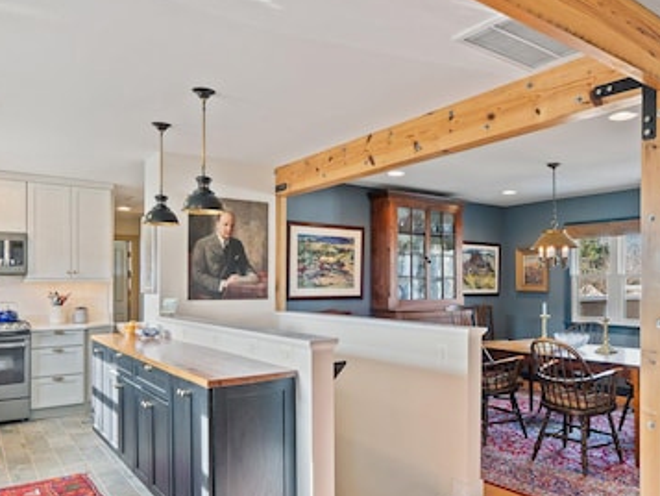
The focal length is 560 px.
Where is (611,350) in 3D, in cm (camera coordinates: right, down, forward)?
(241, 88, 444)

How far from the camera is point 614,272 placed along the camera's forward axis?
21.1ft

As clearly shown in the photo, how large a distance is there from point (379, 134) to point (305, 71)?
120cm

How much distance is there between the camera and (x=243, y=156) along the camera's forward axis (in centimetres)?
507

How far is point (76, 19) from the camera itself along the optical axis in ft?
8.43

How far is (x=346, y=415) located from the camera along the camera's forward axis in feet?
14.1

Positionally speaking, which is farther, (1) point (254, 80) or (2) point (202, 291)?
(2) point (202, 291)

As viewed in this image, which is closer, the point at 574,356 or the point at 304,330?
the point at 574,356

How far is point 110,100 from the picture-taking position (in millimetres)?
3643

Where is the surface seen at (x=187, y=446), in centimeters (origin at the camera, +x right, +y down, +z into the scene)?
(-71, 102, 295)

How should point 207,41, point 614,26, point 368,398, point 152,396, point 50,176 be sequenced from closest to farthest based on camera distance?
point 614,26, point 207,41, point 152,396, point 368,398, point 50,176

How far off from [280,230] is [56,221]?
2.39 metres

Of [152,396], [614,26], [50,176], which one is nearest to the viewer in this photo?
[614,26]

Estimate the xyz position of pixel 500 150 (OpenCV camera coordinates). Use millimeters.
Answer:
(1445, -817, 4601)

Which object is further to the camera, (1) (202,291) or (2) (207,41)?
(1) (202,291)

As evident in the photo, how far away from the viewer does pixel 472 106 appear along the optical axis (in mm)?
3258

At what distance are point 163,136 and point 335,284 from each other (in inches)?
98.9

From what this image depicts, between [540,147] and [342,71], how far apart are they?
7.11ft

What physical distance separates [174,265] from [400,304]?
97.4 inches

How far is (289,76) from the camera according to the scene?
311 centimetres

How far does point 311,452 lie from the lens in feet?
9.07

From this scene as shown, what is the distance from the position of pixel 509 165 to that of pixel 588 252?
7.87 feet

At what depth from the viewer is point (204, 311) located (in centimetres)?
507
